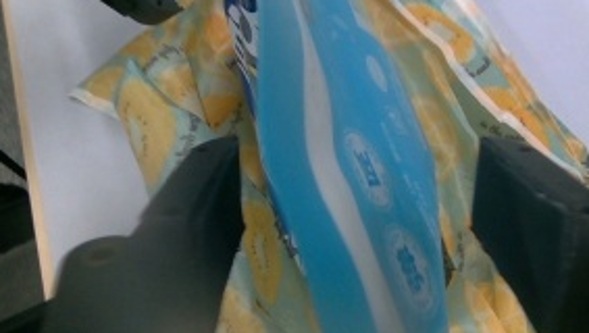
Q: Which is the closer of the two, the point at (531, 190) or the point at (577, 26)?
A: The point at (531, 190)
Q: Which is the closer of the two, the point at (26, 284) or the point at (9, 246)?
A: The point at (26, 284)
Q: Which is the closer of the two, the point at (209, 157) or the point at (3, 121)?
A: The point at (209, 157)
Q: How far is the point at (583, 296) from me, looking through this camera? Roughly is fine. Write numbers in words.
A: Seven centimetres
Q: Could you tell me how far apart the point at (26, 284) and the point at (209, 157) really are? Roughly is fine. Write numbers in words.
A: Forty-five centimetres
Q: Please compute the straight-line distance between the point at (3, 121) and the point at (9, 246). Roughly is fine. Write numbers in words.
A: Seventy-six centimetres
